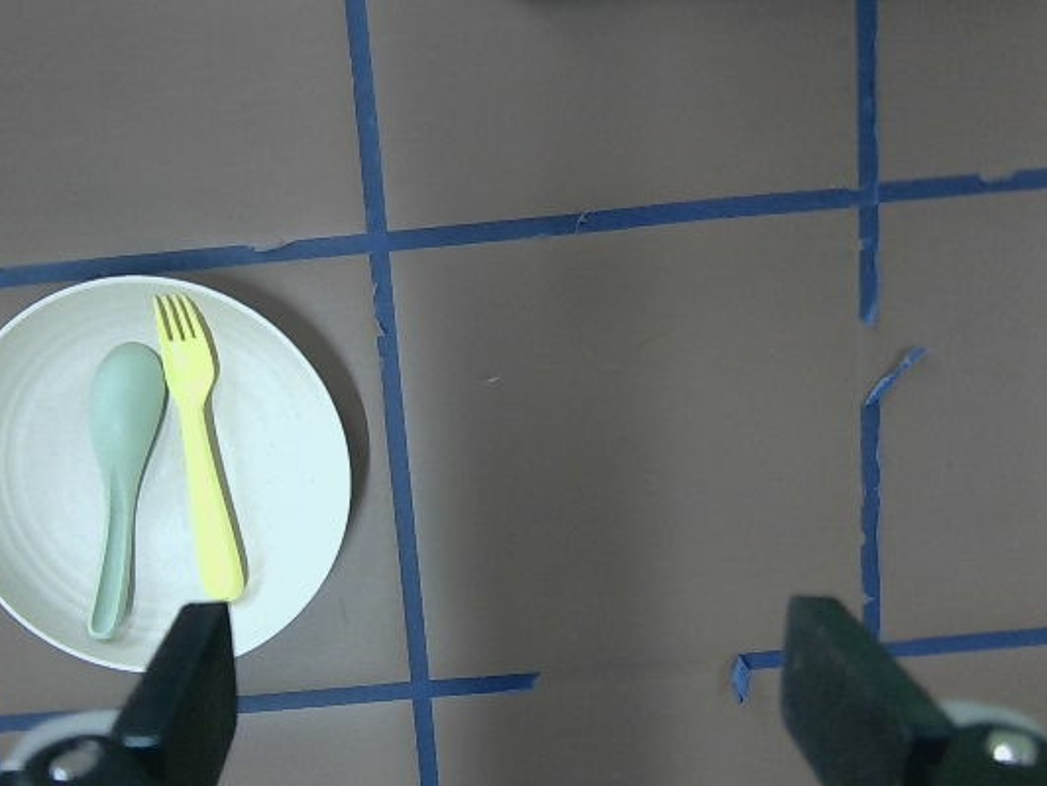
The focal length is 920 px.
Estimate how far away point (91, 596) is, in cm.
47.6
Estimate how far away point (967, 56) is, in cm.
43.1
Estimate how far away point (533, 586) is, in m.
0.479
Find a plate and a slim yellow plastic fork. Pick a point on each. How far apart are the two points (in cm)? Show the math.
Plate: at (20, 462), depth ≈ 46.3 cm
Slim yellow plastic fork: at (181, 331), depth ≈ 44.7 cm
Difference in the image plane ≈ 10.8 cm
Depth difference = 46.3 - 44.7 = 1.6 cm
Distance = sqrt(difference in the image plane^2 + depth difference^2) = sqrt(10.8^2 + 1.6^2) = 10.9 cm
